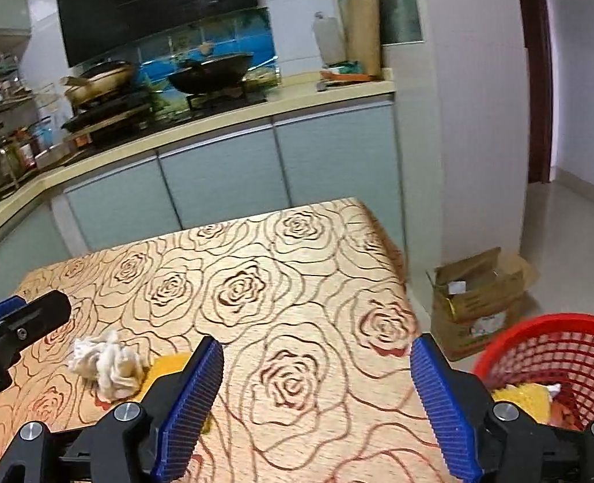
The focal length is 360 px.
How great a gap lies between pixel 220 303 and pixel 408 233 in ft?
3.244

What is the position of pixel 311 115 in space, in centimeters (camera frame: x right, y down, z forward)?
(4.0, -37.6, 101.6)

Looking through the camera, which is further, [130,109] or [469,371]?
[130,109]

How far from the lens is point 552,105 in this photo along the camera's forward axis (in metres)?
1.683

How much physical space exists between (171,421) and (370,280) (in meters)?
0.298

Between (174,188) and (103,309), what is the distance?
2.324 ft

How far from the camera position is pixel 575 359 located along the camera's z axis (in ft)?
0.814

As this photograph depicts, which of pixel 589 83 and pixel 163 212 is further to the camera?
pixel 589 83

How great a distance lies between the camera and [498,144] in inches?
33.22

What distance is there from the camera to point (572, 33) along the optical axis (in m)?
1.305

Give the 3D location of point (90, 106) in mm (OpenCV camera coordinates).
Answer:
(-763, -500, 1080)

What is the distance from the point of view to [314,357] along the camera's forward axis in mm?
281

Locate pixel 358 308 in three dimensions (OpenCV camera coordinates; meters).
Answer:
(0.057, 0.061, 0.321)

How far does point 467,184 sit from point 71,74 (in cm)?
166.4

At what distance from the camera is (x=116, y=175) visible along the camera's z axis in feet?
3.285

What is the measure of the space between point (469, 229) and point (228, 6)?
1.237m

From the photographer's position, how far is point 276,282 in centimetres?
38.2

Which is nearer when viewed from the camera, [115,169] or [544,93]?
[115,169]

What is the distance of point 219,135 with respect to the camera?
1.008 metres

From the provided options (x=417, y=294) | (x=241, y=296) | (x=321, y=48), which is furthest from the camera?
(x=321, y=48)

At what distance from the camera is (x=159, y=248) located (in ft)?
1.708

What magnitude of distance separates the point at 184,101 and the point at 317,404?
4.936 ft

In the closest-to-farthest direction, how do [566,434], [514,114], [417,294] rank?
[566,434], [514,114], [417,294]
